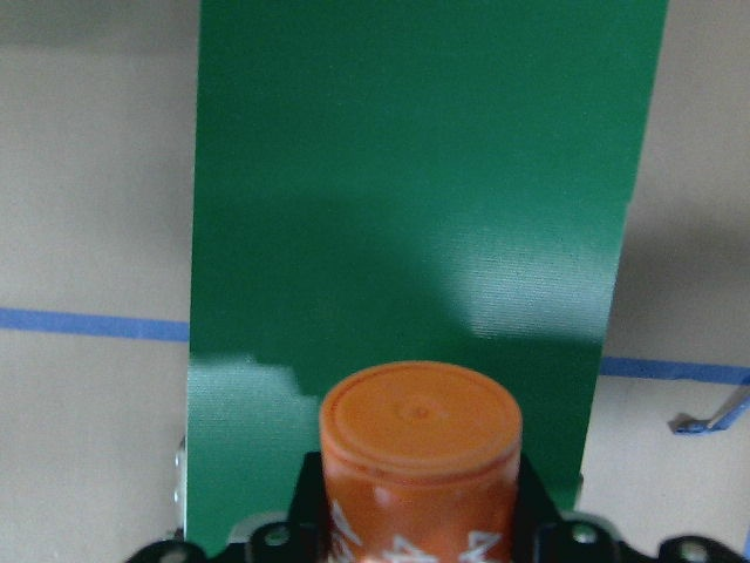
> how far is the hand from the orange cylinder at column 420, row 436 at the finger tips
0.047 meters
